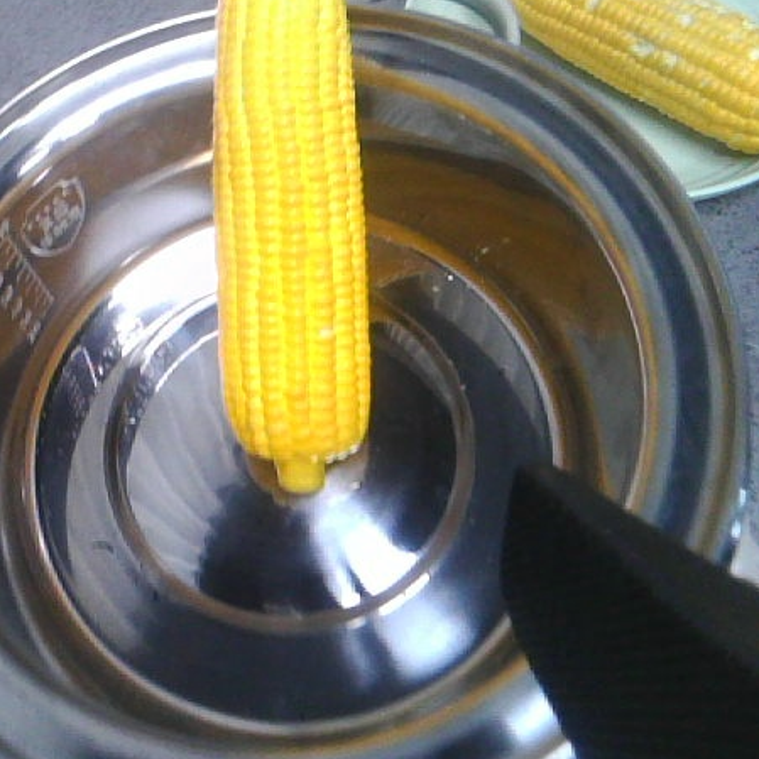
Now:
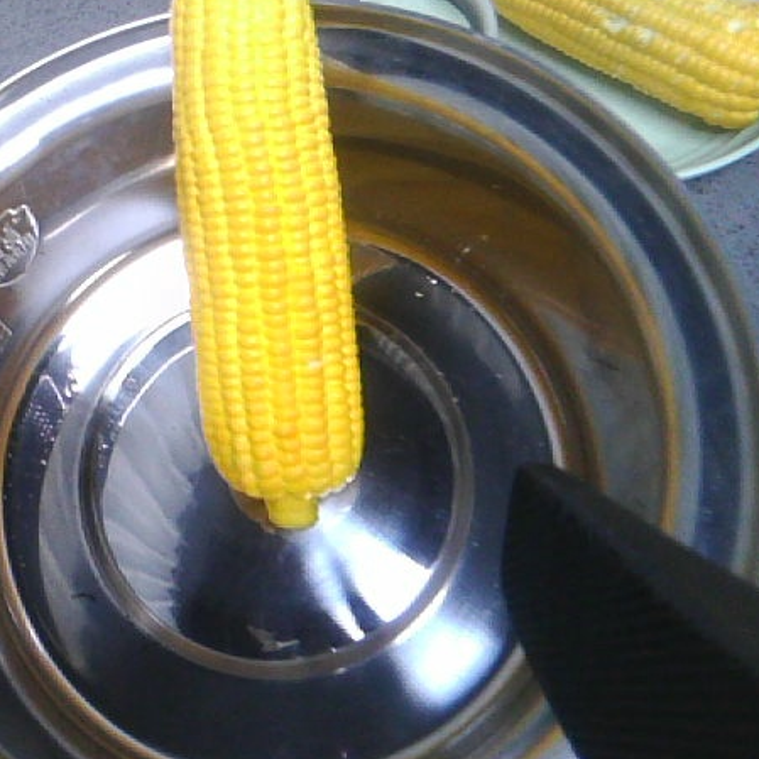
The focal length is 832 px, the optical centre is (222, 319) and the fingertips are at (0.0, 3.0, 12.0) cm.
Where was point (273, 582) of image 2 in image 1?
[278, 542]
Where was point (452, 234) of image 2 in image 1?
[471, 234]
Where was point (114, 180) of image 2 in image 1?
[157, 163]
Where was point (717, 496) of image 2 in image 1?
[687, 460]
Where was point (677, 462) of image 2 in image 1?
[654, 431]
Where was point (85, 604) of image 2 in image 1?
[103, 554]
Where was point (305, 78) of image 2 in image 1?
[335, 69]
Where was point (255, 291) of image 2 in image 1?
[276, 261]
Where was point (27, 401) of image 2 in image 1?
[64, 365]
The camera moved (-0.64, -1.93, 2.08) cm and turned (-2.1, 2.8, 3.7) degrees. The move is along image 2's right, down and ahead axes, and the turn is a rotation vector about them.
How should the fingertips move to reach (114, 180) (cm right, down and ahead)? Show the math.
In image 1: (157, 163)
Lens distortion: small
Corrected for the turn = (157, 163) rotated by (2.1, -2.8, -3.7) degrees = (104, 136)
Parallax in y = 136 - 180 = -44 px
Pixels from centre = 136 - 319 = -183 px
Depth = (focal length * move down - pixels from centre * move ahead) / parallax = (832 * (-1.93) - (-183) * 2.08) / (-44) = (-1605.76 - (-380.64)) / (-44) = -1225.12 / (-44) = 27.8 cm
Right of the camera = (x - centre x) * depth / focal length = (114 - 222) * 27.8 / 832 = -3.6 cm
Down from the camera = (y - centre y) * depth / focal length = (180 - 319) * 27.8 / 832 = -4.6 cm
From the fingertips = (right, down, depth) - fingertips = (-3.6, -4.6, 27.8) - (0.0, 3.0, 12.0) = (-3.6, -7.6, 15.8) cm
Would closing now pinch that exact spot? no
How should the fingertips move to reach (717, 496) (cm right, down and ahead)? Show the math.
In image 1: (687, 460)
Lens distortion: small
Corrected for the turn = (687, 460) rotated by (2.1, -2.8, -3.7) degrees = (640, 398)
Parallax in y = 398 - 496 = -98 px
Pixels from centre = 398 - 319 = 79 px
Depth = (focal length * move down - pixels from centre * move ahead) / parallax = (832 * (-1.93) - 79 * 2.08) / (-98) = (-1605.76 - 164.32) / (-98) = -1770.08 / (-98) = 18.1 cm
Right of the camera = (x - centre x) * depth / focal length = (717 - 222) * 18.1 / 832 = 10.8 cm
Down from the camera = (y - centre y) * depth / focal length = (496 - 319) * 18.1 / 832 = 3.9 cm
From the fingertips = (right, down, depth) - fingertips = (10.8, 3.9, 18.1) - (0.0, 3.0, 12.0) = (10.8, 0.9, 6.1) cm
Would closing now pinch that exact spot? no
